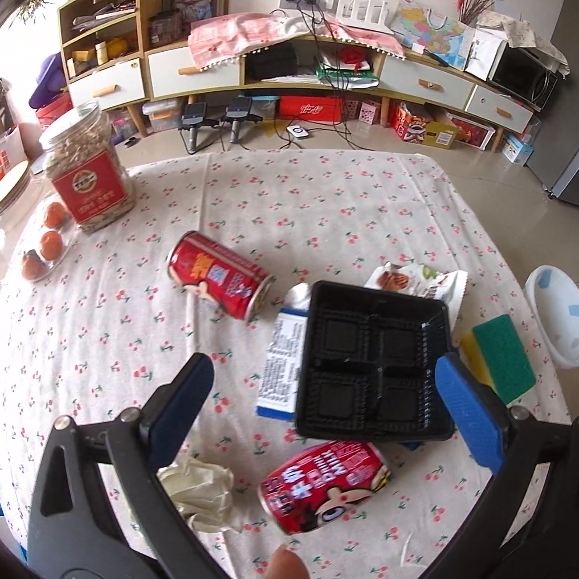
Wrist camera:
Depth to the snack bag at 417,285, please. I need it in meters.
roughly 0.280 meters
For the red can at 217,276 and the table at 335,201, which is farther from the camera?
the table
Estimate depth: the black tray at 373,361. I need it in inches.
roughly 7.3 inches
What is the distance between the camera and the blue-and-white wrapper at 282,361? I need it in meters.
roughly 0.202 meters
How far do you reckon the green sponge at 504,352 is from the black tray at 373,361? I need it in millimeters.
roughly 147 millimeters
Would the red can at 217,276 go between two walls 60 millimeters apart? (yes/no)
yes
